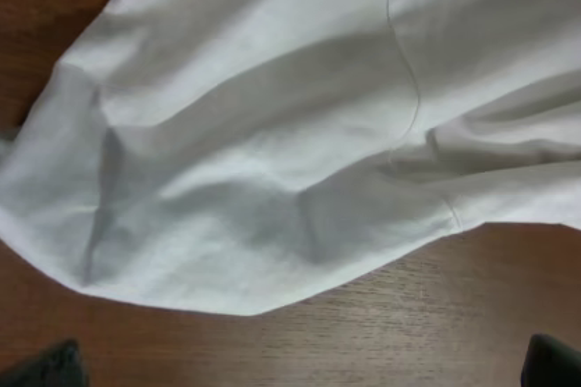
The TCP, moving up or down in the tool frame to center on the shirt at 349,131, needs to go 2cm up.
The approach-axis offset between the TCP and the shirt at 349,131 is 10cm.
The shirt at 349,131 lies to the gripper's right.
